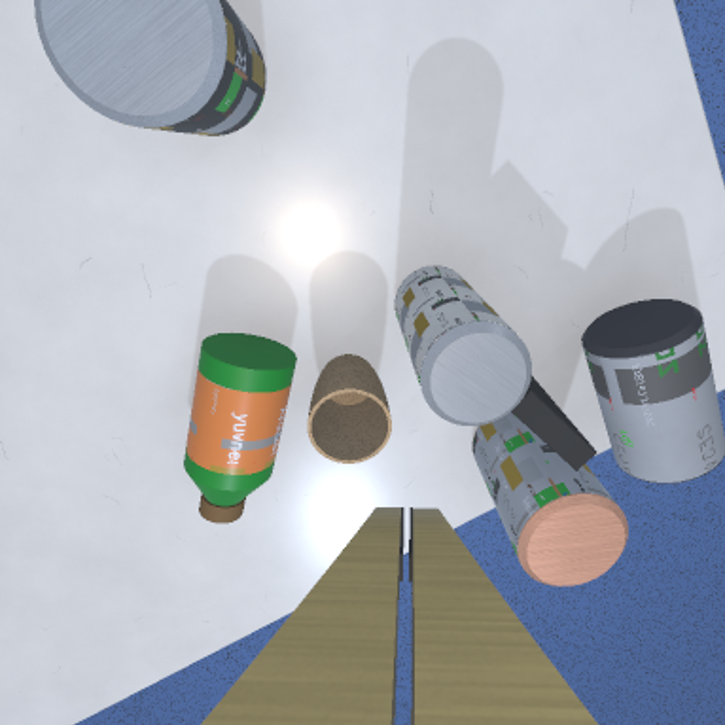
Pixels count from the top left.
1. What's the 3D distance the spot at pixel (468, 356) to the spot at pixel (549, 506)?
11.2 centimeters
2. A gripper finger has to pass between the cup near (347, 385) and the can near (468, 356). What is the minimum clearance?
3.0 centimeters
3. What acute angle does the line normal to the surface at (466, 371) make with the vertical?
0°
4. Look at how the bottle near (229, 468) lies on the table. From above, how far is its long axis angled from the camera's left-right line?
76°
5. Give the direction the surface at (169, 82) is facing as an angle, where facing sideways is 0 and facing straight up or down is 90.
90°
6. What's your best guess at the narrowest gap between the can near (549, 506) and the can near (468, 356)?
7.1 centimeters
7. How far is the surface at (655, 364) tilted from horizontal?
17°
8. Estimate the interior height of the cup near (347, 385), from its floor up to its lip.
6.7 centimeters
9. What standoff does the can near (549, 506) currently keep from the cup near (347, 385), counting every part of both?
8.0 centimeters
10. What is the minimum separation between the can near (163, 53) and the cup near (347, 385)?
14.9 centimeters
